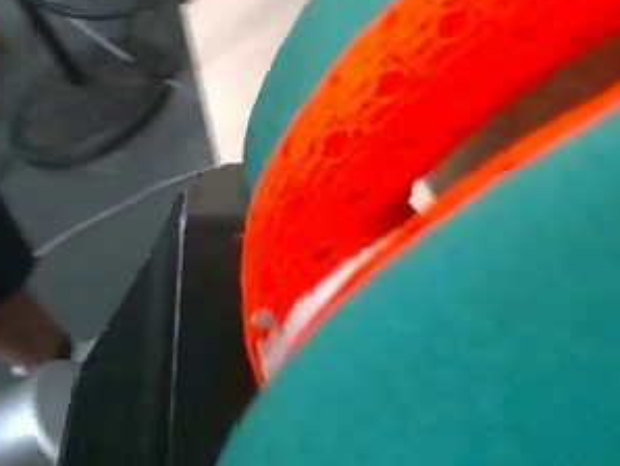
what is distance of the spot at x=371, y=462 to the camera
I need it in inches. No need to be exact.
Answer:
Roughly 2 inches from the viewpoint.
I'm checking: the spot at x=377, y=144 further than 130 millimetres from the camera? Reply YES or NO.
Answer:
NO
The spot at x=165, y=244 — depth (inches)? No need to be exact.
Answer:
Depth: 3 inches.
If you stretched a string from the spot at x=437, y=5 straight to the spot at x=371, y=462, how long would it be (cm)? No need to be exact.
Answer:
About 3 centimetres apart.
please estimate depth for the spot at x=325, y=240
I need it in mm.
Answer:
Maybe 65 millimetres.
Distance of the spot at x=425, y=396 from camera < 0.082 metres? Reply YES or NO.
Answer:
YES
